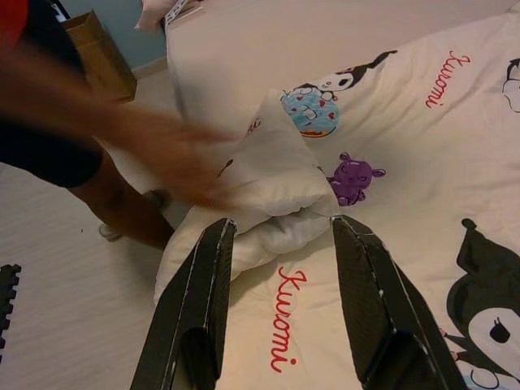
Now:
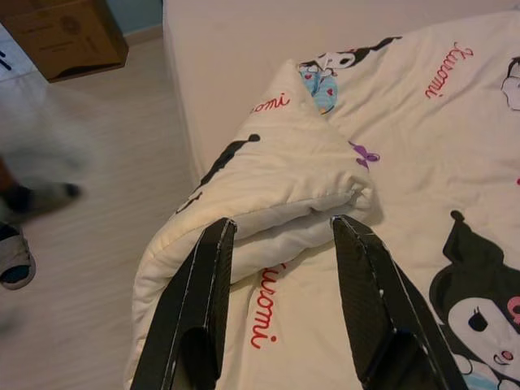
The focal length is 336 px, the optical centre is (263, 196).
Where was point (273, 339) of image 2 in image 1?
[292, 362]
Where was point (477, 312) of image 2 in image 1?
[497, 323]
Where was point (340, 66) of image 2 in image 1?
[339, 88]
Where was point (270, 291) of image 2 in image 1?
[286, 313]
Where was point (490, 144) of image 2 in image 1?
[496, 148]
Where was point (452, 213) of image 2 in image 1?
[464, 221]
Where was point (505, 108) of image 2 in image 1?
[508, 111]
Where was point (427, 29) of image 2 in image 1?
[422, 40]
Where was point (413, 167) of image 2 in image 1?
[419, 178]
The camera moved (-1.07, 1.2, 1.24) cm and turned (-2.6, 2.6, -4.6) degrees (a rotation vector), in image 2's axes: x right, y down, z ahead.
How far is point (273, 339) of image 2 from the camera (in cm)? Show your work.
Same point in image 1: (292, 362)
Lens distortion: small
Corrected for the turn = (292, 362) rotated by (2.6, -2.6, 4.6) degrees = (264, 344)
Shift in x = 264 - 273 = -9 px, too small to triangulate
Depth ≈ 40.6 cm
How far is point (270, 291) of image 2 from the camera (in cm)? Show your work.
Same point in image 1: (286, 313)
Lens distortion: small
Corrected for the turn = (286, 313) rotated by (2.6, -2.6, 4.6) degrees = (262, 297)
Shift in x = 262 - 270 = -8 px, too small to triangulate
Depth ≈ 44.7 cm
